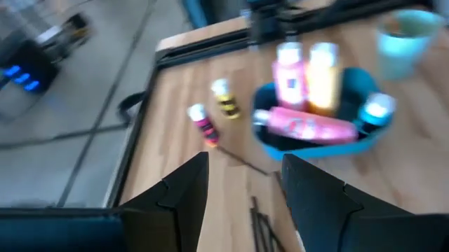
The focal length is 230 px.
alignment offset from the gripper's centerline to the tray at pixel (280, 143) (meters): right by 0.088 / down by 0.111
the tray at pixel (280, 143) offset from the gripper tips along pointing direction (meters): 0.281
